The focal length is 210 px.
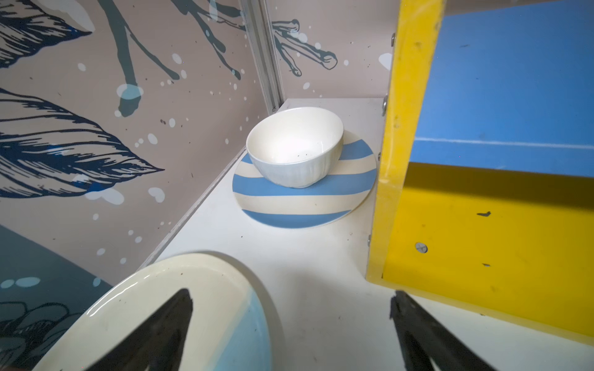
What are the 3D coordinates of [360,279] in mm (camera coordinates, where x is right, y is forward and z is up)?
(62, 191, -84)

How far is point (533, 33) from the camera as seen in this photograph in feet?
0.454

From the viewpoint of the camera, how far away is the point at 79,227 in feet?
0.785

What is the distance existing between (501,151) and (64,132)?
1.150ft

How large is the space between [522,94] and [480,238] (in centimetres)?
13.8

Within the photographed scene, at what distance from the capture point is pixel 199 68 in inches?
13.80

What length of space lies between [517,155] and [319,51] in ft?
1.464

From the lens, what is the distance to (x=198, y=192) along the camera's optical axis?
1.253 feet

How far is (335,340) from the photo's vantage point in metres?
0.164

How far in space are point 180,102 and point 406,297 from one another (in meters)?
0.368

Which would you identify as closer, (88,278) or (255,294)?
(255,294)

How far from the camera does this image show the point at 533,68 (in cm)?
11.0

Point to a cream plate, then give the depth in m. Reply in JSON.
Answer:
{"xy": [207, 294], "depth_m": 0.201}

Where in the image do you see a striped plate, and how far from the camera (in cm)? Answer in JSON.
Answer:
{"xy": [305, 206], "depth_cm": 25.6}

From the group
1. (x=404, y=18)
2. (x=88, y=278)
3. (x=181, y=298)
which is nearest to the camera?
(x=404, y=18)

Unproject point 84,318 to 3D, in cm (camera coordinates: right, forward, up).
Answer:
(-20.2, 20.2, -12.5)

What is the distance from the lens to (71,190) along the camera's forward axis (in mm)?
230

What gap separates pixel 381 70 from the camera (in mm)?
424

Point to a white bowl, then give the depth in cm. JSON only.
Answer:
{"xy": [294, 146], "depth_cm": 30.6}

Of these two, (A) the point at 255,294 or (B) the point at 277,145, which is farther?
(B) the point at 277,145
